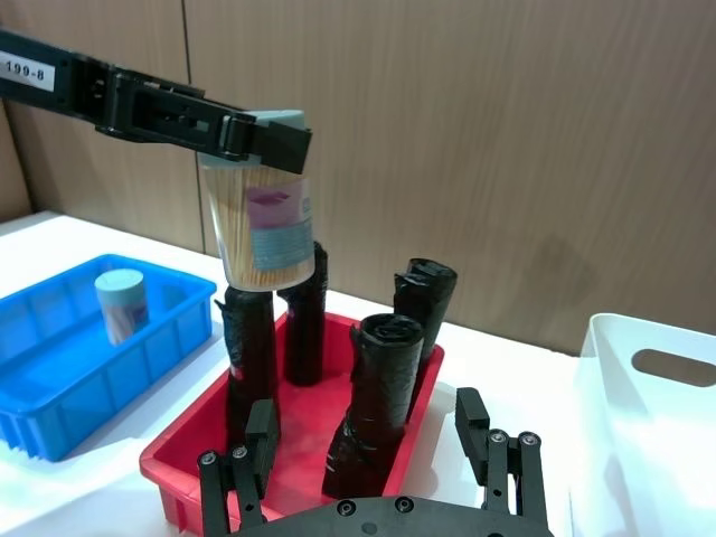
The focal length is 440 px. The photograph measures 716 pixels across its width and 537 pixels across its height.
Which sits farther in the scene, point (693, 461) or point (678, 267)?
point (678, 267)

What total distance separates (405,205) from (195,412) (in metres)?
0.37

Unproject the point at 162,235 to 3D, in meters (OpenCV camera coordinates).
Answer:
(-0.345, -0.060, 0.784)

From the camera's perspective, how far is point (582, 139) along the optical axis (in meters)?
0.48

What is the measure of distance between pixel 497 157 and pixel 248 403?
1.267 ft

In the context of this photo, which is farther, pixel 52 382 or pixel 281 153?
pixel 52 382

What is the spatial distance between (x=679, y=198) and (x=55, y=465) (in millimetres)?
659

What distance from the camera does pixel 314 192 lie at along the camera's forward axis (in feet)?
2.08

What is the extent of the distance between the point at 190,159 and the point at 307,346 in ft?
1.32

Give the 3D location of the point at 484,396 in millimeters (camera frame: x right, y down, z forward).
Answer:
(147, 145, 500)

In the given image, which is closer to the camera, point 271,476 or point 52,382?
point 271,476

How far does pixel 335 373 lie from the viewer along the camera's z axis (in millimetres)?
504

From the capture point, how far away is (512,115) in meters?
0.50

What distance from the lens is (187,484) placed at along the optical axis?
11.52 inches

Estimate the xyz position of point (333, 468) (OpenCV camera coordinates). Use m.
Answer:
(-0.018, 0.160, 0.353)

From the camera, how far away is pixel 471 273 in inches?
23.31

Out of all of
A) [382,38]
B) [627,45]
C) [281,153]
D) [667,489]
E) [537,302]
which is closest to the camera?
[281,153]

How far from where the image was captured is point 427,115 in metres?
0.53

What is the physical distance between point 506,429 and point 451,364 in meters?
0.11

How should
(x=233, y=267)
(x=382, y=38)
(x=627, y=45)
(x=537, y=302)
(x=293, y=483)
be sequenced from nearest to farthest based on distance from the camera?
1. (x=233, y=267)
2. (x=293, y=483)
3. (x=627, y=45)
4. (x=382, y=38)
5. (x=537, y=302)

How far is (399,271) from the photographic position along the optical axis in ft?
2.07

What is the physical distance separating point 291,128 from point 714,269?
1.712 ft

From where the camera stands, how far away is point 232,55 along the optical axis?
598 mm
